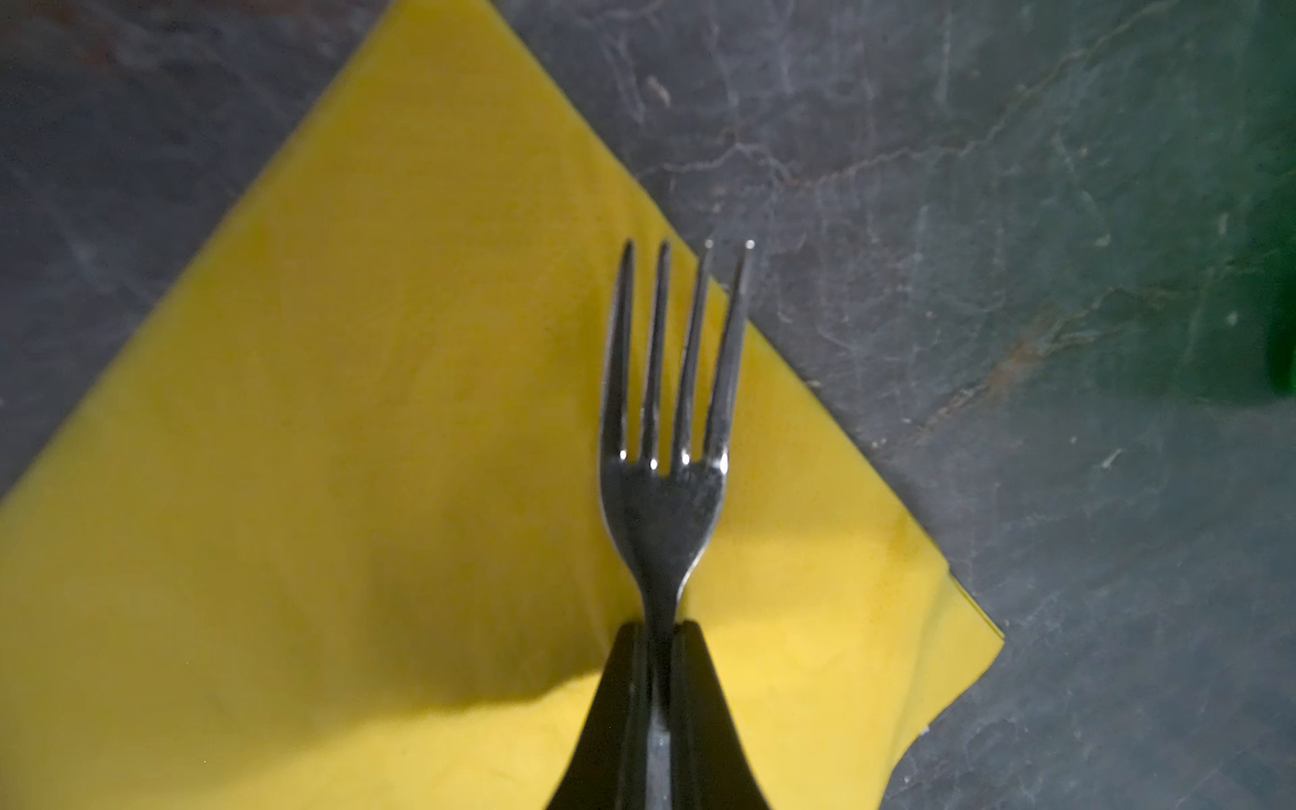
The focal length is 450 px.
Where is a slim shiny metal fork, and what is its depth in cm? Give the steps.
Location: (659, 504)
Opposite edges: (603, 512), (714, 525)
Size in pixels = sqrt((714 - 603)**2 + (525 - 512)**2) = 112 px
Actual size ~ 2.1 cm
Depth = focal length * actual size / size in pixels = 450 * 2.1 / 112 = 8.4 cm
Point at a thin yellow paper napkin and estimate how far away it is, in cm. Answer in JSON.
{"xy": [317, 592], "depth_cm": 7.4}
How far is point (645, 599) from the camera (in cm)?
8.6
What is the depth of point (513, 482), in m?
0.08
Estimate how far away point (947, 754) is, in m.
0.15
